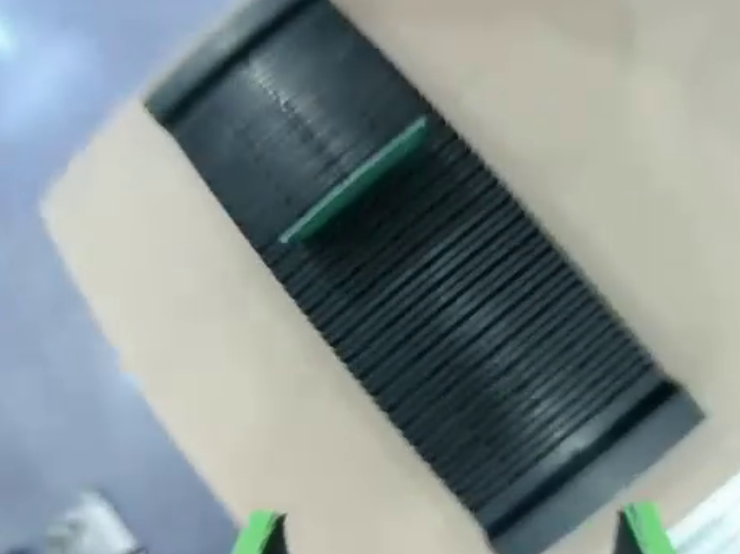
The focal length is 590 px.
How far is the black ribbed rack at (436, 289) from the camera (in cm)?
43.6
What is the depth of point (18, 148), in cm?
139.8
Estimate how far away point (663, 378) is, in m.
0.404
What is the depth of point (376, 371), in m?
0.423
